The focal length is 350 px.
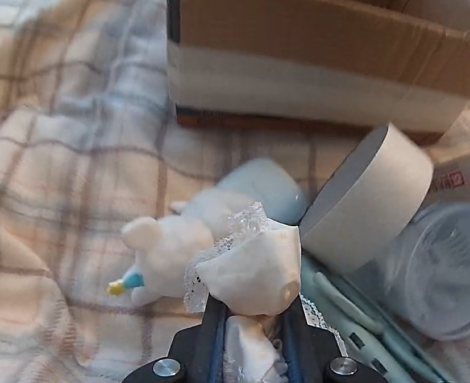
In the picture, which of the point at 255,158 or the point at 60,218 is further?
the point at 255,158

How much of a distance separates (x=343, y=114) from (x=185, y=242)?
0.132 m

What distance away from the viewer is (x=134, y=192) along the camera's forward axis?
0.190 metres

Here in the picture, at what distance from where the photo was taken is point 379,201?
130 millimetres

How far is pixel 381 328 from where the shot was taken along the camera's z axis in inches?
4.90

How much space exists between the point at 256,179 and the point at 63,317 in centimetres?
13.0

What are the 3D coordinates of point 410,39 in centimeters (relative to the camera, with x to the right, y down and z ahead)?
(9.4, -8.4, 16.0)

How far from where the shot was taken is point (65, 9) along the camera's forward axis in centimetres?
24.7

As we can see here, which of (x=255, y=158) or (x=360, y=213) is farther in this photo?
(x=255, y=158)

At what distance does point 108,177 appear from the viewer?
0.192m

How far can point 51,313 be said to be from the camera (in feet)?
0.498

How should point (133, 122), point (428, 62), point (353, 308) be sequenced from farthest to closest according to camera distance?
point (133, 122), point (428, 62), point (353, 308)

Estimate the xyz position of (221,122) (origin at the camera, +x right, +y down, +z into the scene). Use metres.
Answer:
(-0.009, -0.045, 0.225)

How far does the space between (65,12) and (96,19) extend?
2.9 centimetres

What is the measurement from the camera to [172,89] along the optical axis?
203mm

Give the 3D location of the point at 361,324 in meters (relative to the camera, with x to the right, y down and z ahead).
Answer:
(0.050, 0.053, 0.126)

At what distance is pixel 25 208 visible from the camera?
175 millimetres

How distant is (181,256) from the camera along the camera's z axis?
148mm

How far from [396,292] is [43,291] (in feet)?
0.564

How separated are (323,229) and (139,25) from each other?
237 mm

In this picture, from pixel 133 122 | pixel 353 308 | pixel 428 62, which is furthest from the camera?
pixel 133 122

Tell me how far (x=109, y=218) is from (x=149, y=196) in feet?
0.083
